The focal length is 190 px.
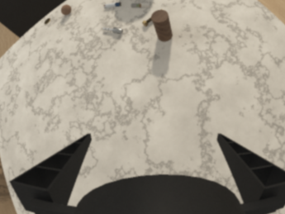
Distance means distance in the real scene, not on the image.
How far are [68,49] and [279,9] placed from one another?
1796mm

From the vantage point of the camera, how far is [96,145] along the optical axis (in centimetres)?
32.5

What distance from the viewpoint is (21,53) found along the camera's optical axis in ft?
1.52

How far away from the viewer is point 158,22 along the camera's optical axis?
29.0 centimetres

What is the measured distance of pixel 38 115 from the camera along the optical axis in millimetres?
381

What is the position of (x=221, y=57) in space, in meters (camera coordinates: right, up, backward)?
(0.140, 0.088, -0.306)

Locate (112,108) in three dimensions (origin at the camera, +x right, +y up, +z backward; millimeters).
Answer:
(-54, -2, -336)

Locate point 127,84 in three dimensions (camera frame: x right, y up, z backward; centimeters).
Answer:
(-2.7, 4.1, -34.0)

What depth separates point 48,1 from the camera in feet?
2.40

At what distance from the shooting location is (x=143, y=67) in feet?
1.12

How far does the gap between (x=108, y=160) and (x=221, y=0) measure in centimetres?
39.8

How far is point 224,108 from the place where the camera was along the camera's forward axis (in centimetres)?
28.4

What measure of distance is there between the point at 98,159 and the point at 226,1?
41.3 cm

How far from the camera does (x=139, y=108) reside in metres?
0.32

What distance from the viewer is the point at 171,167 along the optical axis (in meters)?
0.28
